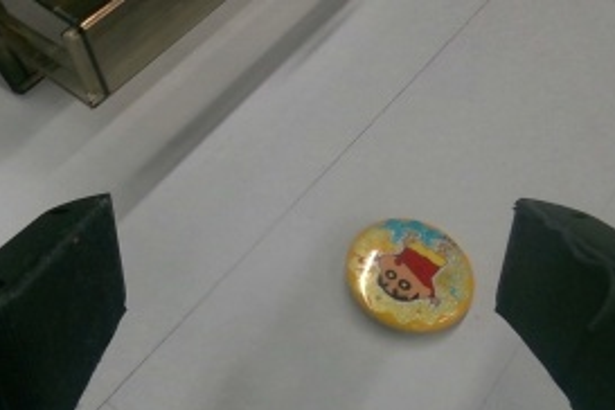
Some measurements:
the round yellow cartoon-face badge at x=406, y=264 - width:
4cm
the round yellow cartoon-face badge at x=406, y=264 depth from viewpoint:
17cm
